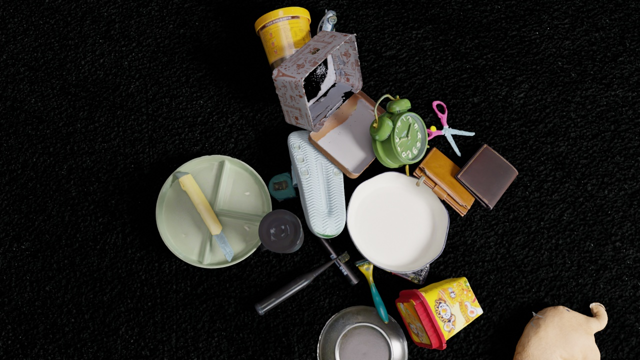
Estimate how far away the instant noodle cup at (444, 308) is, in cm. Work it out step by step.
Edges: (406, 328), (475, 295)
Physical size across the line of sight ≈ 14.6 cm
Size in pixels = √((475 − 406)² + (328 − 295)²) = 76 px
Focal length ≈ 460 px
Distance = focal length × physical size / size in pixels = 460 × 14.6 / 76 = 88.4 cm
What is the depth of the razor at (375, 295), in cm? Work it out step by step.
Edges: (360, 260), (388, 322)
Physical size across the line of sight ≈ 13.6 cm
Size in pixels = √((388 − 360)² + (322 − 260)²) = 68 px
Distance = focal length × physical size / size in pixels = 460 × 13.6 / 68 = 92.0 cm
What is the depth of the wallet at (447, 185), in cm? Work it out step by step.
Edges: (423, 160), (472, 203)
Physical size across the line of sight ≈ 13.3 cm
Size in pixels = √((472 − 423)² + (203 − 160)²) = 65 px
Distance = focal length × physical size / size in pixels = 460 × 13.3 / 65 = 94.1 cm
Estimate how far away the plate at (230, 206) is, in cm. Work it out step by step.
Edges: (155, 210), (271, 210)
Physical size across the line of sight ≈ 23.5 cm
Size in pixels = 271 − 155 = 116 px
Distance = focal length × physical size / size in pixels = 460 × 23.5 / 116 = 93.2 cm
